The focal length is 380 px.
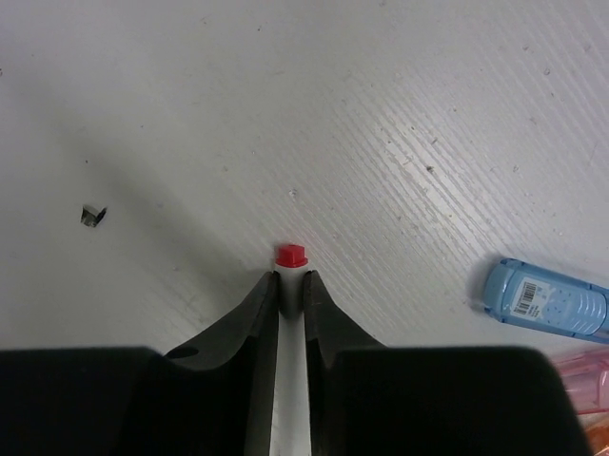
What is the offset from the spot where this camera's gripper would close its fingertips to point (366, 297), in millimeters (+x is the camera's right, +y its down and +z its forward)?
(31, 9, 9)

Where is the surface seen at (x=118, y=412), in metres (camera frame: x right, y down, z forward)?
(-0.016, 0.015, 0.031)

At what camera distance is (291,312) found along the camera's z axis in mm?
153

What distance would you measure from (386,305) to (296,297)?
0.039 metres

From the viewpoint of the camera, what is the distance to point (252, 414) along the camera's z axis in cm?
7.5

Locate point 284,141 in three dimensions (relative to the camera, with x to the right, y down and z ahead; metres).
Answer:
(-0.009, -0.035, 0.145)

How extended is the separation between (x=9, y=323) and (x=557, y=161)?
23.2 cm

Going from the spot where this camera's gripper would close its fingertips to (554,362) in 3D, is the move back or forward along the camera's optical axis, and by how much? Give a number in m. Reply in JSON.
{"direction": "forward", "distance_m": 0.021}

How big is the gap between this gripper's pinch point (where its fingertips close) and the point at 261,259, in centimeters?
1.5

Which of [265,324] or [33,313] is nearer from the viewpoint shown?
[265,324]

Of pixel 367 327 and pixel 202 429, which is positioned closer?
pixel 202 429

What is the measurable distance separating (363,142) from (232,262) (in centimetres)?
7.0

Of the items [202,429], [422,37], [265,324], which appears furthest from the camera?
[422,37]

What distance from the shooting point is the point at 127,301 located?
5.82 inches

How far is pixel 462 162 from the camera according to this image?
154 mm

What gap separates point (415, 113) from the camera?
0.149 metres

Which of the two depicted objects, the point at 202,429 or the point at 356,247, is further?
the point at 356,247

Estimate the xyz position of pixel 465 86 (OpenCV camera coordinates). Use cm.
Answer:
(6.4, -5.8, 14.9)

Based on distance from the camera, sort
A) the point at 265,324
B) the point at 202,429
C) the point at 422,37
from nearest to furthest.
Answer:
the point at 202,429 < the point at 265,324 < the point at 422,37

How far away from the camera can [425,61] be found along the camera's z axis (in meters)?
0.146

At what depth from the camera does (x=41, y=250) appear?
14.2 cm

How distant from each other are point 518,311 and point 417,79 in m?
0.102

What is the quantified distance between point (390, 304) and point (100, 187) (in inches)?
4.89

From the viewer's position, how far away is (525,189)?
158 mm

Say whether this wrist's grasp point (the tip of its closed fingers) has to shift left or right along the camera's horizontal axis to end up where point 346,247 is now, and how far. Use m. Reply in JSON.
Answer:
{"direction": "right", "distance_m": 0.022}

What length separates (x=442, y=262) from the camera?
15.9 centimetres

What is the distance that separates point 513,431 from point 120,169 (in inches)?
5.74
